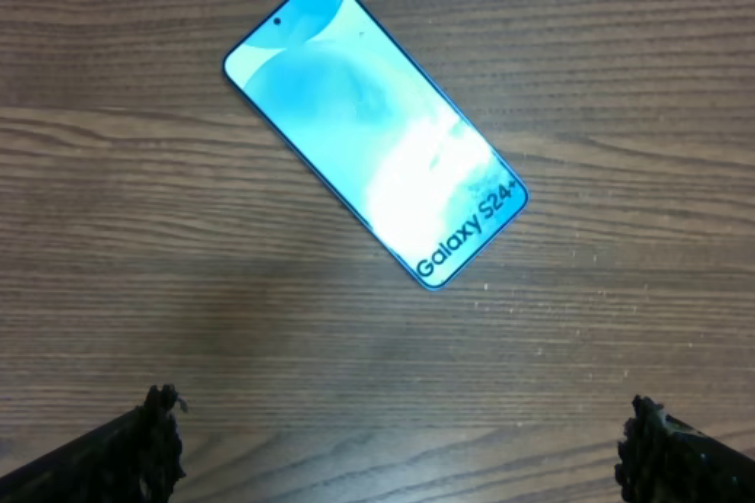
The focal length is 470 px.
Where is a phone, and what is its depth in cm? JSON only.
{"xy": [371, 124], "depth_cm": 23.8}
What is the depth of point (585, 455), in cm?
27.1
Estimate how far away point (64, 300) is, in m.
0.23
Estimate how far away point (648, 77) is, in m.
0.26
